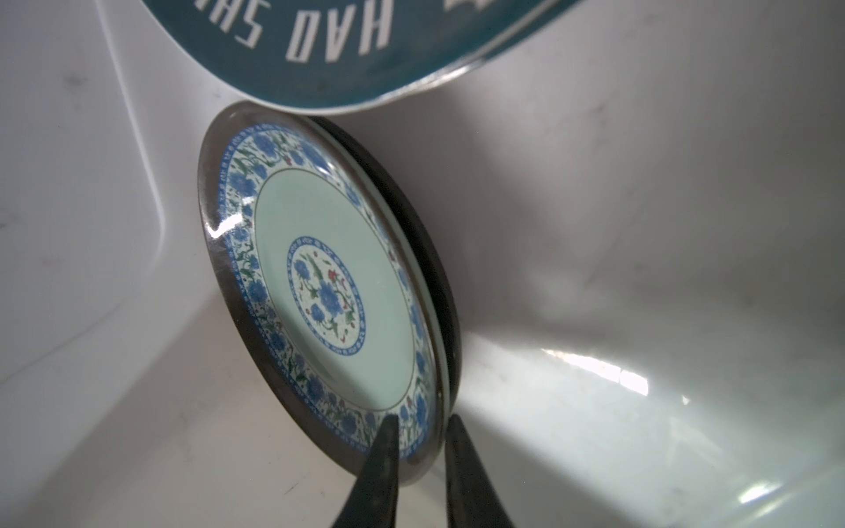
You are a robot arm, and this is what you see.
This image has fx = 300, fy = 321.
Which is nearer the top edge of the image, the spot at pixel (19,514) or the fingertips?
The fingertips are nearer the top of the image than the spot at pixel (19,514).

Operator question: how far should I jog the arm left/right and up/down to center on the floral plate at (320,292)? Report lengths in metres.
The offset is 0.045 m to the left and 0.013 m up.

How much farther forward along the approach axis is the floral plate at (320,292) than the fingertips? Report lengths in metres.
I'd say 0.055 m.

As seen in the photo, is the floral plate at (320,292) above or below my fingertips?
The floral plate at (320,292) appears above the fingertips in the photo.

